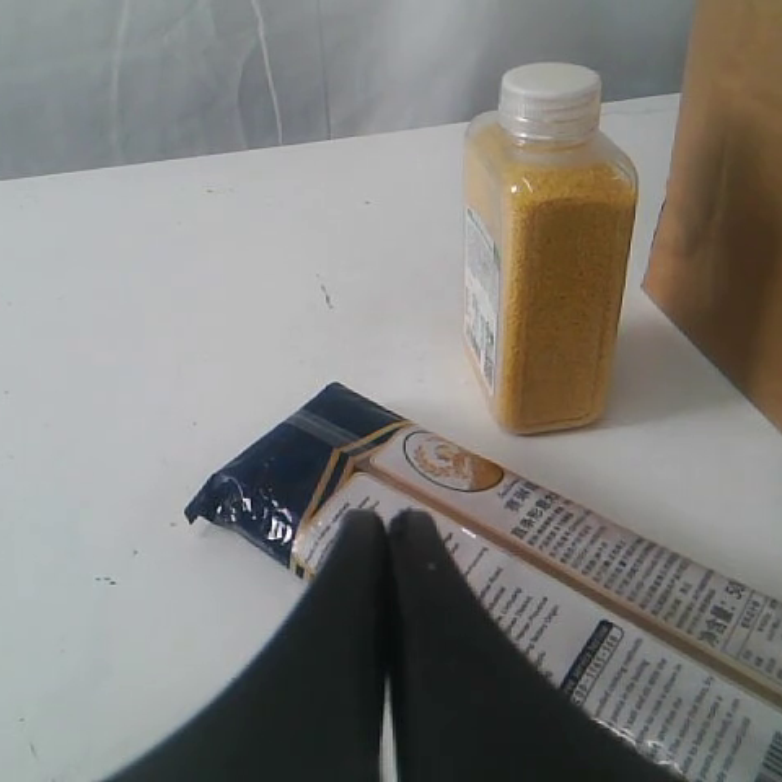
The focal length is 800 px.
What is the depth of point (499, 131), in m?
0.330
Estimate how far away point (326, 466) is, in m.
0.327
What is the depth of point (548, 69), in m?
0.321
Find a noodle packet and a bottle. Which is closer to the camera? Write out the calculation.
Noodle packet: pixel (592, 603), depth ≈ 26.7 cm
Bottle: pixel (548, 246), depth ≈ 31.0 cm
Compare the depths: 26.7 < 31.0
Closer: noodle packet
